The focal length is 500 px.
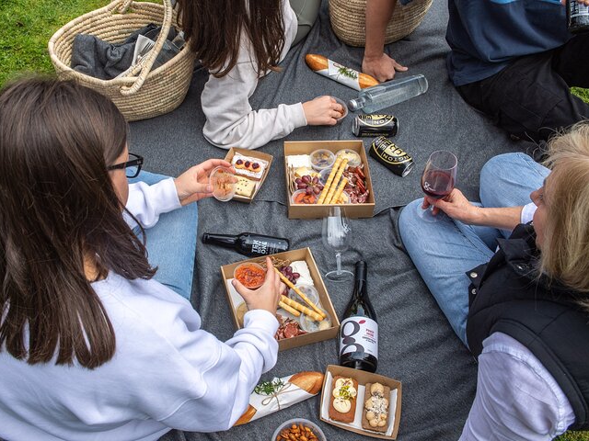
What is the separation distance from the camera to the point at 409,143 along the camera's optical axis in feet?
8.54

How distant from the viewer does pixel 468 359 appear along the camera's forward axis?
1858 millimetres

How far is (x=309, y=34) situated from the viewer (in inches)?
121

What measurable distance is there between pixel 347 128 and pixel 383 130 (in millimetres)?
193

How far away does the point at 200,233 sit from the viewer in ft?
7.15

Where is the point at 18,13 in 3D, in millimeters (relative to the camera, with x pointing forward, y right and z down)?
(3601, -1979, -1490)

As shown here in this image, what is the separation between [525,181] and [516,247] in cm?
85

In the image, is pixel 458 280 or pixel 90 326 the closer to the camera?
pixel 90 326

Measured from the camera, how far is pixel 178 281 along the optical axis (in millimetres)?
1917

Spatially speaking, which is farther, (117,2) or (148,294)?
(117,2)

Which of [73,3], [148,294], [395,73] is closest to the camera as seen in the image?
[148,294]

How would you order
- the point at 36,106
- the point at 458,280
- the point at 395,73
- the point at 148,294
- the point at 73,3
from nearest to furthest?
the point at 36,106 < the point at 148,294 < the point at 458,280 < the point at 395,73 < the point at 73,3

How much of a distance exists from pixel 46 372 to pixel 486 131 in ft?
7.71

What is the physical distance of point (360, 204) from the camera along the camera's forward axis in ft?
7.10

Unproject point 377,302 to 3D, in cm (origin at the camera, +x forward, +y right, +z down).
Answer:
(202, 34, 33)

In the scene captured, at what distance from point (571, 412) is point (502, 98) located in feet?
5.86

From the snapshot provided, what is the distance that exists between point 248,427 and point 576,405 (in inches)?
39.6

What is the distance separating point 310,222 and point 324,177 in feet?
0.76

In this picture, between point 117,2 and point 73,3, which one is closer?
point 117,2

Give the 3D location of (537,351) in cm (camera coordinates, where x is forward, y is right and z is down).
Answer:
(114, 56, 30)

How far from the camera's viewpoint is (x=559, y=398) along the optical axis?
113 centimetres

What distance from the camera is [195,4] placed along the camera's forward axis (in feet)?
6.28

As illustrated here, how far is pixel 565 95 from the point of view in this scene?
243cm
